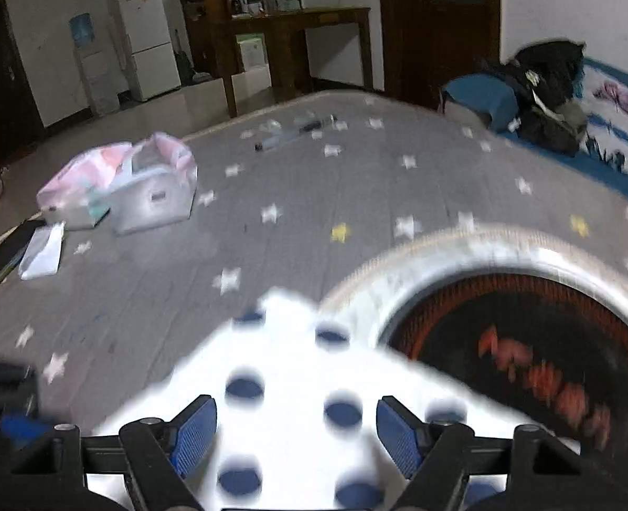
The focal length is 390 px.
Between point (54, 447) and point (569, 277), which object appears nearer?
point (54, 447)

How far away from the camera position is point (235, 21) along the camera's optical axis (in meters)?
2.236

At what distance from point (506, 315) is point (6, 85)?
483.8cm

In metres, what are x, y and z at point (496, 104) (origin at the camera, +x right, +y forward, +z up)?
(0.642, 1.203, 0.549)

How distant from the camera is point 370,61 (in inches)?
98.77

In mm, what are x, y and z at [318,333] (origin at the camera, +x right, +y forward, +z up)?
(3, 222, -45)

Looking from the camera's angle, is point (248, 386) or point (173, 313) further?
point (173, 313)

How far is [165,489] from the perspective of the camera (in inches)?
2.24

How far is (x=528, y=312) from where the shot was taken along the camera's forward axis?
0.883 ft

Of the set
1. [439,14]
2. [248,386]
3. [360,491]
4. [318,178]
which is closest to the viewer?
[360,491]

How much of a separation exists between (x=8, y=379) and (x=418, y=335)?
260mm

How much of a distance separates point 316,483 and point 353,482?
1.7 cm

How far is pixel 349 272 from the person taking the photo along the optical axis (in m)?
0.313

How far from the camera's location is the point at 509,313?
270 millimetres

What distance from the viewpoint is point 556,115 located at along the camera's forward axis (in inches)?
46.99

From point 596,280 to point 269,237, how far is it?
1.010ft

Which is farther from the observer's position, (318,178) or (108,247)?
(318,178)

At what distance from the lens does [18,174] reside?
276.1cm

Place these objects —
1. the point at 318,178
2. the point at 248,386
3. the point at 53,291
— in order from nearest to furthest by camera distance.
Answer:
the point at 248,386 → the point at 53,291 → the point at 318,178

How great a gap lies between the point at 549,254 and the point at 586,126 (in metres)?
1.364

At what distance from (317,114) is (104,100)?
4225 mm

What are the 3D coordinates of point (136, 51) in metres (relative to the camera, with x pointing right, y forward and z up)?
(-1.819, 3.438, 2.240)

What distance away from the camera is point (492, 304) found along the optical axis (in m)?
0.278
